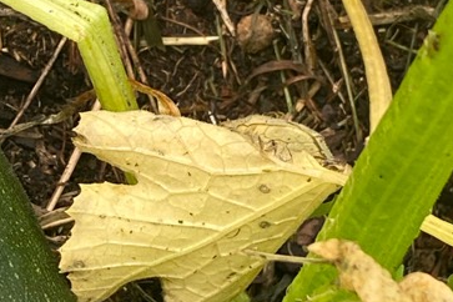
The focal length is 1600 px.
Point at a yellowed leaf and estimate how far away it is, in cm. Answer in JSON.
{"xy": [189, 206], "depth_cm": 56.3}
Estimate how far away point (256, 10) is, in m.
0.666
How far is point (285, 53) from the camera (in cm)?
66.6
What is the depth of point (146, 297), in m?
0.628
